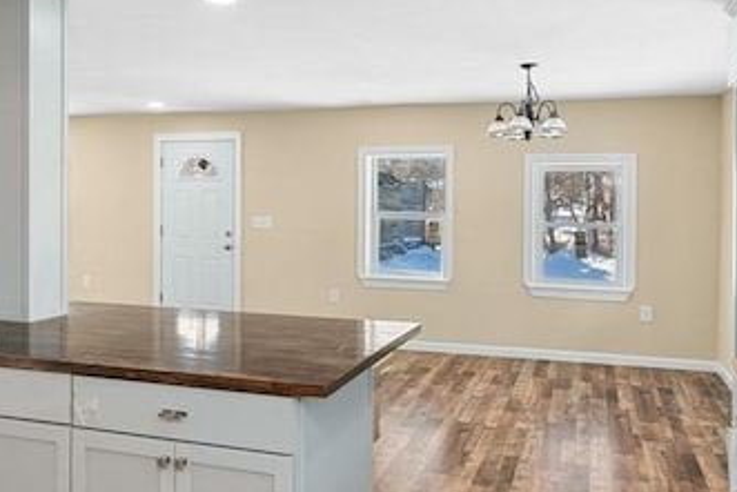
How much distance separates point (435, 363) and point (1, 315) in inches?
148

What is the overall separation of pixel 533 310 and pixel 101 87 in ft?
13.4

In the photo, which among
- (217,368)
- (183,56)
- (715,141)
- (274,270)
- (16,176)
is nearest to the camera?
(217,368)

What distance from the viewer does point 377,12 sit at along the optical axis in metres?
3.25

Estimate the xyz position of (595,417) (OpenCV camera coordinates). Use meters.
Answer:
(1.48, 1.11, 4.42)

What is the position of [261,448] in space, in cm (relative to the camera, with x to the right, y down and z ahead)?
(-29, 55, 189)

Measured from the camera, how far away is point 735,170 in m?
2.76

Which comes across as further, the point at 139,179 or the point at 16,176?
the point at 139,179

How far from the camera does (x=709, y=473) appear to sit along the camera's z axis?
3.49 metres

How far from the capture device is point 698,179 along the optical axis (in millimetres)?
5541

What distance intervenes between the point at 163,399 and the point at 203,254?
5296 mm

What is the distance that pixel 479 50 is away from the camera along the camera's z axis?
158 inches

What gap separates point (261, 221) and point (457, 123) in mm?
2199

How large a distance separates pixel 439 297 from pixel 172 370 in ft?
14.9

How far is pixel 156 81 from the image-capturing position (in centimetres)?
522

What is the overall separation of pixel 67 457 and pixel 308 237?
4.70 m

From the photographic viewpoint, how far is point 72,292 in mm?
7636

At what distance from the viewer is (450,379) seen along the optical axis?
5410 millimetres

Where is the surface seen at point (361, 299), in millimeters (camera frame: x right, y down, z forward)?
(-55, 510, 6575)

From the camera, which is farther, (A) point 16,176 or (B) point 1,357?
(A) point 16,176

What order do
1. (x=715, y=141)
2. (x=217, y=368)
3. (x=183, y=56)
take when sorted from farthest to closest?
(x=715, y=141) → (x=183, y=56) → (x=217, y=368)

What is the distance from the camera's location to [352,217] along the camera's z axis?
659 centimetres

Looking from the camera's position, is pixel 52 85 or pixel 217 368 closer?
pixel 217 368
